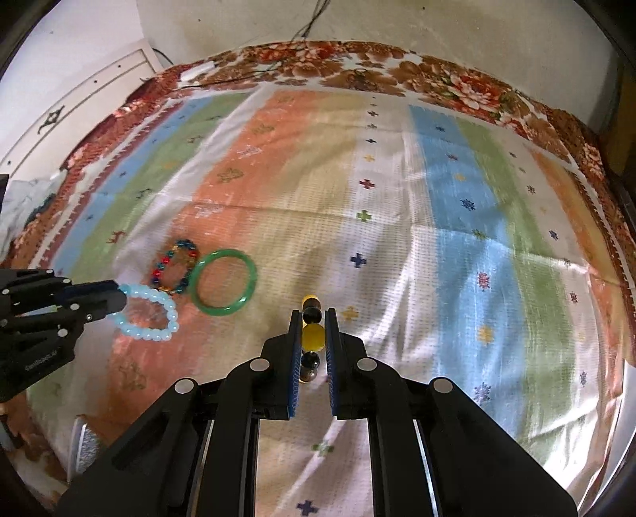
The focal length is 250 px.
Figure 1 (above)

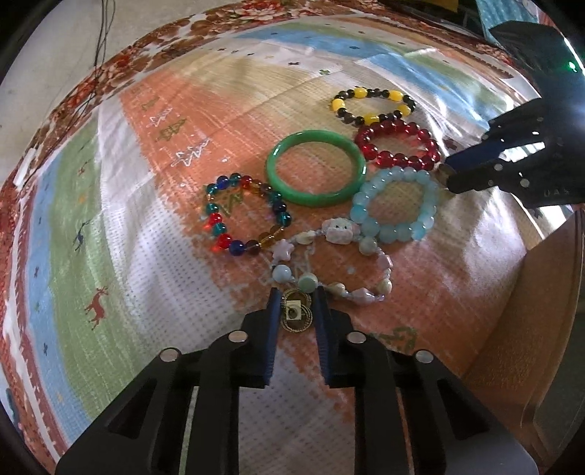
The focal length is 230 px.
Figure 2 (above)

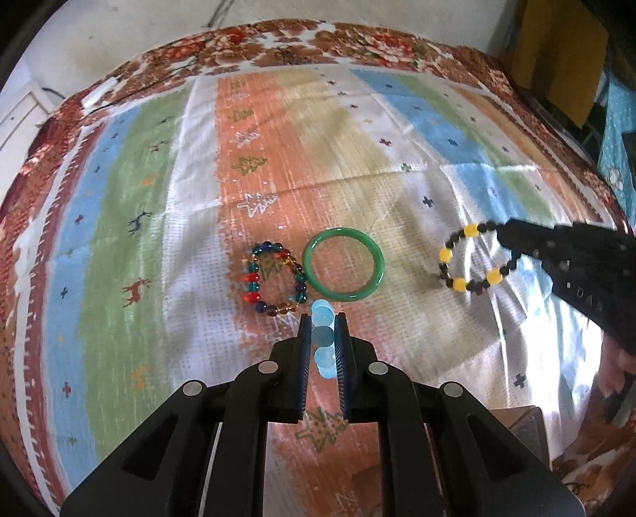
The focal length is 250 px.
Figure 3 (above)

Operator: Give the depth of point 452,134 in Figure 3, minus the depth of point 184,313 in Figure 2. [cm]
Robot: 24.1 centimeters.
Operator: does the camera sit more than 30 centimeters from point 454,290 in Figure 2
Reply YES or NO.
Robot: NO.
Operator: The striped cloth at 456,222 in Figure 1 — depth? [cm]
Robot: 25.6 centimeters.
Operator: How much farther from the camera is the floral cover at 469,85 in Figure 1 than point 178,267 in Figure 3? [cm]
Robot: 29.1 centimeters.
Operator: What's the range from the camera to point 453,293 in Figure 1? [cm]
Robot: 21.1 centimeters.
